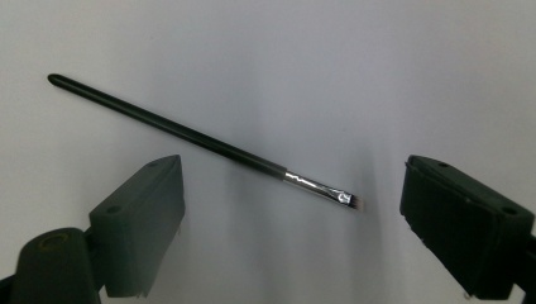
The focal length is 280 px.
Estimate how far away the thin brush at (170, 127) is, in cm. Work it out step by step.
Physical span ~ 15.4 cm
Opposite edges: (48, 77), (363, 206)
Span in pixels = sqrt((363 - 48)**2 + (206 - 77)**2) = 340 px
Depth = focal length * physical span / span in pixels = 280 * 15.4 / 340 = 12.7 cm
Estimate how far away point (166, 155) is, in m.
0.125
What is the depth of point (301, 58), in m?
0.125
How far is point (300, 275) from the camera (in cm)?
12.3
